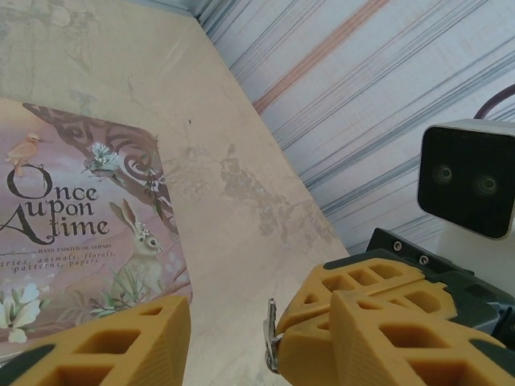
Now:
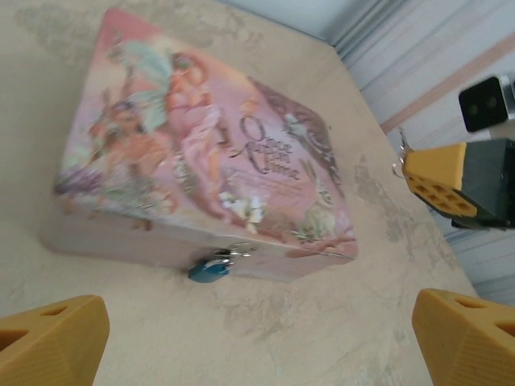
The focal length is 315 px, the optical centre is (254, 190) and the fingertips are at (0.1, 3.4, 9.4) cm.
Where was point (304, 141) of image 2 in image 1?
[120, 174]
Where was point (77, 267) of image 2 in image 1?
out of view
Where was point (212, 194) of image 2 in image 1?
out of view
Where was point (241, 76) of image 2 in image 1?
[17, 105]
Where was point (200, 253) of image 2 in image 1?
out of view
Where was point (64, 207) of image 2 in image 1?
out of view
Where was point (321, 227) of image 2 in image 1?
[139, 287]
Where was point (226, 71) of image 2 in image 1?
out of view
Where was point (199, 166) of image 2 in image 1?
out of view
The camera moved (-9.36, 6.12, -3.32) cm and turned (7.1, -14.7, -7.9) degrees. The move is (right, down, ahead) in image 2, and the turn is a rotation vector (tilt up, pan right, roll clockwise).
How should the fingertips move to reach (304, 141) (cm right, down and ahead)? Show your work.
In image 1: (120, 174)
Lens distortion: small
Corrected for the turn = (120, 174) rotated by (-7.1, 14.7, 7.9) degrees = (208, 201)
Parallax in x = 208 − 304 = -96 px
Pixels from centre = 208 − 254 = -46 px
Depth = (focal length × move right − pixels from centre × move ahead) ÷ parallax = (315 × (-9.36) − (-46) × (-3.32)) ÷ (-96) = (-2948.4 − 152.72) ÷ (-96) = -3101.12 ÷ (-96) = 32.3 cm
Right of the camera = (x − centre x) × depth ÷ focal length = (304 − 254) × 32.3 ÷ 315 = 5.1 cm
Down from the camera = (y − centre y) × depth ÷ focal length = (141 − 190) × 32.3 ÷ 315 = -5.0 cm
From the fingertips = (right, down, depth) − fingertips = (5.1, -5.0, 32.3) − (0.1, 3.4, 9.4) = (5.0, -8.4, 22.9) cm
Between the fingers? no
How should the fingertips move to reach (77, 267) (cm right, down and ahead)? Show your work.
In image 1: out of view, so can't triangulate
Depth by eye ≈ 22.3 cm
Right of the camera ≈ -12.7 cm
Down from the camera ≈ 5.5 cm
From the fingertips = (right, down, depth) − fingertips = (-12.7, 5.5, 22.3) − (0.1, 3.4, 9.4) = (-12.8, 2.1, 12.9) cm
Between the fingers? no
